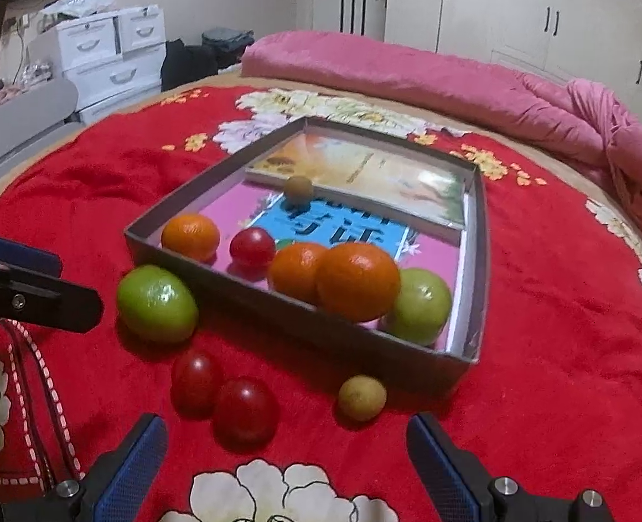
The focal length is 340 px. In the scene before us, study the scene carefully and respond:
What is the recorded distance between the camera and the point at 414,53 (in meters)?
0.762

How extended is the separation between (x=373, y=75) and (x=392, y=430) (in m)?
0.740

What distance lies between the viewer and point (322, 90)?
2.295 feet

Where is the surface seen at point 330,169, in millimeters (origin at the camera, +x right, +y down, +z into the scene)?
(10, -93, 334)

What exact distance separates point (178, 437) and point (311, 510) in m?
0.073

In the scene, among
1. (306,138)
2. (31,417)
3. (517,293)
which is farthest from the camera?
(306,138)

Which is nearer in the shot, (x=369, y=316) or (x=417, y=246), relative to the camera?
(x=369, y=316)

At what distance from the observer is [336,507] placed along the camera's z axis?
117mm

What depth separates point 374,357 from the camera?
6.38 inches

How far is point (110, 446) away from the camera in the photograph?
12.5 cm

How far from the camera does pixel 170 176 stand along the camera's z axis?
0.318 metres

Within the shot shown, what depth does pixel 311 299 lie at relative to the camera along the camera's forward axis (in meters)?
0.173

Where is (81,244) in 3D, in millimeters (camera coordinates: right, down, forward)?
(-194, -22, 229)

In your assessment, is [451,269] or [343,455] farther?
[451,269]

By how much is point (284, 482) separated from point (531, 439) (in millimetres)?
135

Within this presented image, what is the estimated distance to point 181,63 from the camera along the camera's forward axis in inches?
53.85

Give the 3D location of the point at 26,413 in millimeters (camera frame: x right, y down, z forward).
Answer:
(-170, 79, 125)

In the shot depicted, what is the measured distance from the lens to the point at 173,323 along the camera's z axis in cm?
16.7

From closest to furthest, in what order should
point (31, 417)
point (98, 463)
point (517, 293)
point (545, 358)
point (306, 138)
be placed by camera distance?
point (98, 463) < point (31, 417) < point (545, 358) < point (517, 293) < point (306, 138)

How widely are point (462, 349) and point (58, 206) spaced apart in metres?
0.386

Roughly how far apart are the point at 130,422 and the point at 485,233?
0.875 ft

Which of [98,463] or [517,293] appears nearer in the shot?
[98,463]

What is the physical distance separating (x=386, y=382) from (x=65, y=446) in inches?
6.99
